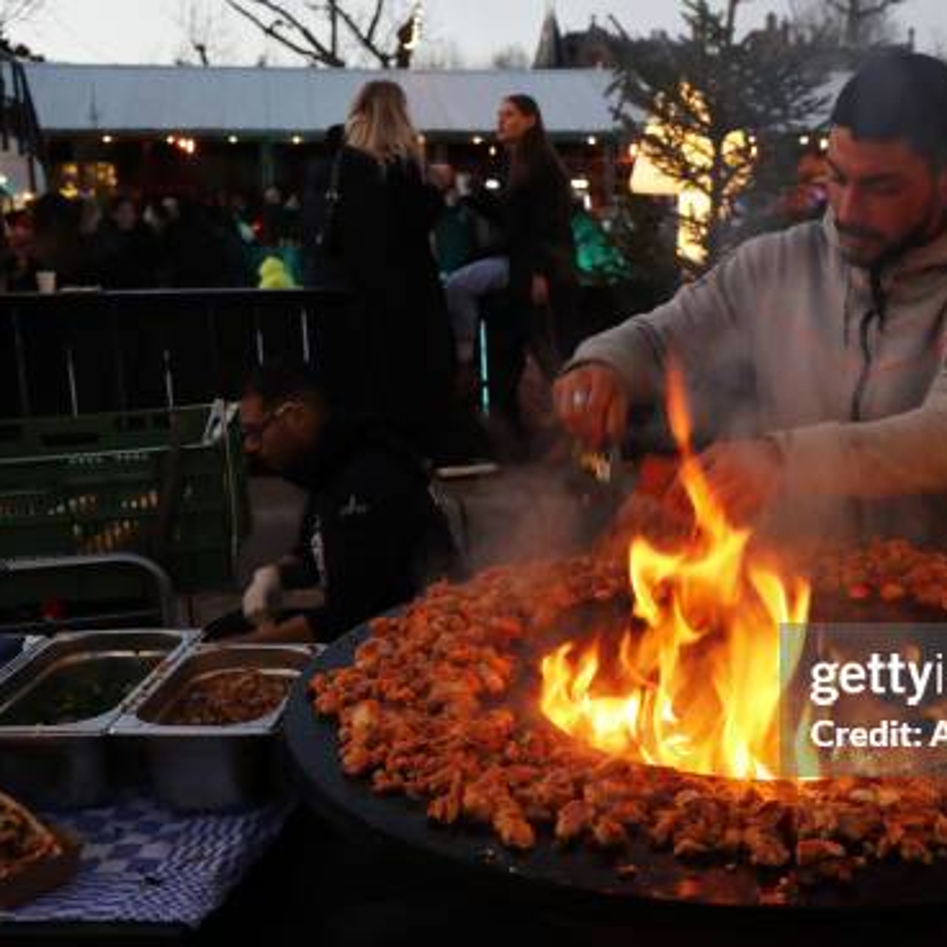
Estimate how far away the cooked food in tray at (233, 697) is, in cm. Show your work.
Edges: (170, 704), (287, 692)
Real size: about 20.6 cm
Size in the image = sqrt((287 - 170)^2 + (704 - 692)^2) = 118 px
Focal length: about 1270 px
Distance from the camera = focal length * real size / size in the image = 1270 * 20.6 / 118 = 221.7 cm
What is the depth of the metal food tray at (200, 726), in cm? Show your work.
Edges: (129, 776), (315, 649)
Real size: about 35.9 cm
Size in the image = sqrt((315 - 129)^2 + (776 - 649)^2) = 225 px
Distance from the camera = focal length * real size / size in the image = 1270 * 35.9 / 225 = 202.6 cm
